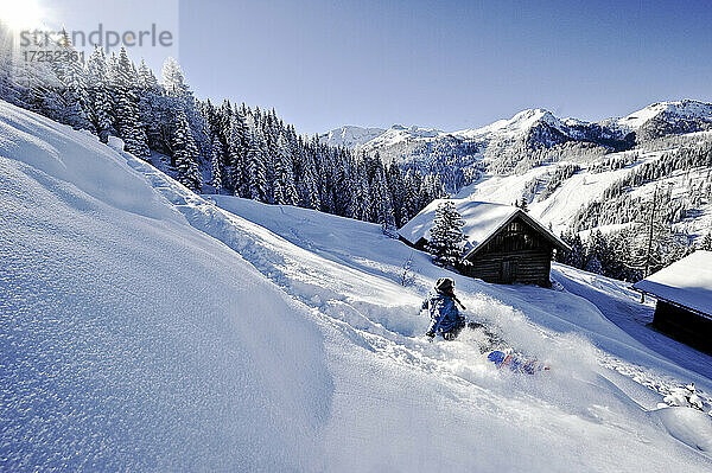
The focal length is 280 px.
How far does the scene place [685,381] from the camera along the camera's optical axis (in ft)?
24.0

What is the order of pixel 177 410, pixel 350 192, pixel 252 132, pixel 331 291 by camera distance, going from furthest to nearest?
1. pixel 350 192
2. pixel 252 132
3. pixel 331 291
4. pixel 177 410

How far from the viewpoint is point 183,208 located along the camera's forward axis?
360 inches

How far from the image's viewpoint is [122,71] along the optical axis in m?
33.5

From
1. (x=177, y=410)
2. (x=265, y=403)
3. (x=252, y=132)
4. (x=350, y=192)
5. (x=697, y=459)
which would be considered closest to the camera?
(x=177, y=410)

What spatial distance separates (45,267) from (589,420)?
5.55m

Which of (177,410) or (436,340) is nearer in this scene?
(177,410)

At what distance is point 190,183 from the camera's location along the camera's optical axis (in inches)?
1255

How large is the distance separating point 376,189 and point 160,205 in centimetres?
5256

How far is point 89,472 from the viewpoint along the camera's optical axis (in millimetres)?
1343

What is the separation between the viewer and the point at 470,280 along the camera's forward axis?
40.9 ft

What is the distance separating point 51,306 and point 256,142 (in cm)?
4031

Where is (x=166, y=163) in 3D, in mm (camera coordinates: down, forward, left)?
(-10323, 39344, 26557)

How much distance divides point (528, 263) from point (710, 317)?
7.36 m

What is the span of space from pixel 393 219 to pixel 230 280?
180 feet

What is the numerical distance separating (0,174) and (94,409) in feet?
10.7

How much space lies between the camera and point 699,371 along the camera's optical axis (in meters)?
10.8

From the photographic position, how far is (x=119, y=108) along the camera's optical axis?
32031mm

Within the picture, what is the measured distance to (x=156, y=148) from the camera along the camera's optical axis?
146 ft

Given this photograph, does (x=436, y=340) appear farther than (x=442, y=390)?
Yes

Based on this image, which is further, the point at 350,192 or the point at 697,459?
the point at 350,192

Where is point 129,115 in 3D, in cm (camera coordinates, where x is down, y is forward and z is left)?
(-1358, 3147, 2537)

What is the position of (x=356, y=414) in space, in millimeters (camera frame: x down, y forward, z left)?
(1638, 2580, -5)
